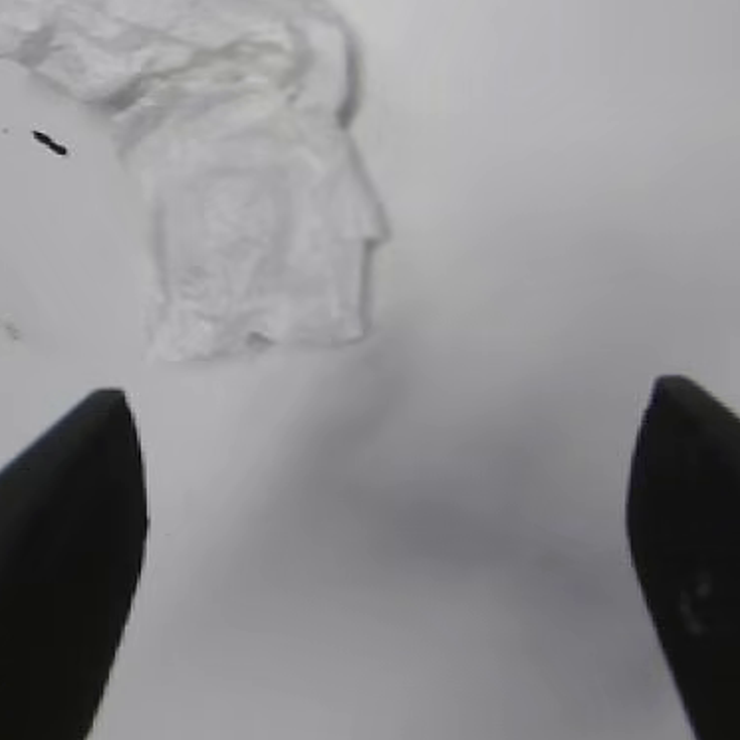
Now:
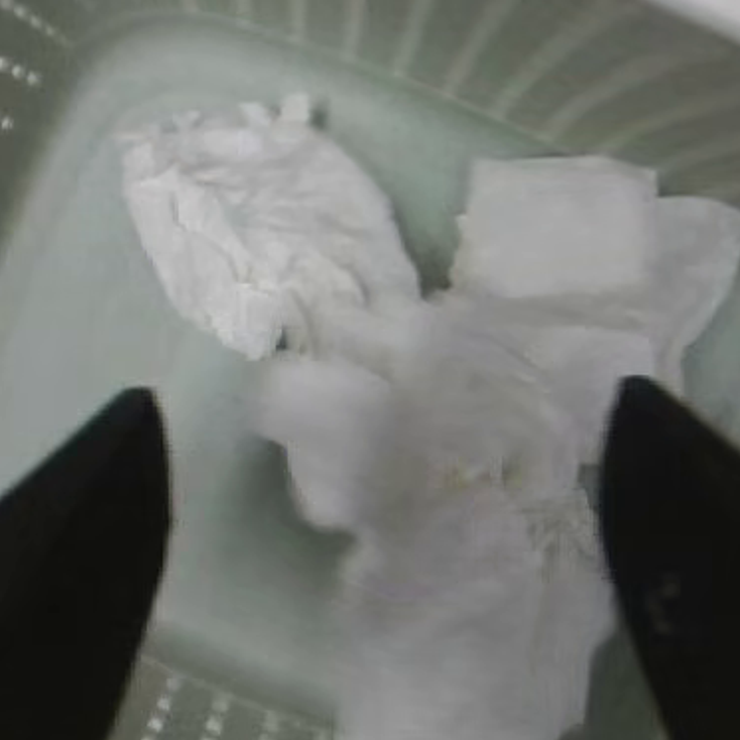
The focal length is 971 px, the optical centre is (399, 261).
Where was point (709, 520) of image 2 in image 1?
on the gripper
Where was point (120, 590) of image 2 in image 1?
on the gripper
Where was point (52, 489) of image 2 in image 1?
on the gripper
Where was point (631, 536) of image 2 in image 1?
on the gripper
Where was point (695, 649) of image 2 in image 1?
on the gripper
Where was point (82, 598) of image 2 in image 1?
on the gripper
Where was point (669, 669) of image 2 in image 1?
on the gripper
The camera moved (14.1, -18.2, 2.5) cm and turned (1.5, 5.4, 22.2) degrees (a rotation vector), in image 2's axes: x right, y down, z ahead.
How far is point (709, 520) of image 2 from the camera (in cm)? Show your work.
Match in image 1: it moves with the camera, so can't triangulate
Depth: about 8.9 cm
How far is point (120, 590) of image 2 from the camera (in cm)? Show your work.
Match in image 1: it moves with the camera, so can't triangulate
Depth: about 10.3 cm
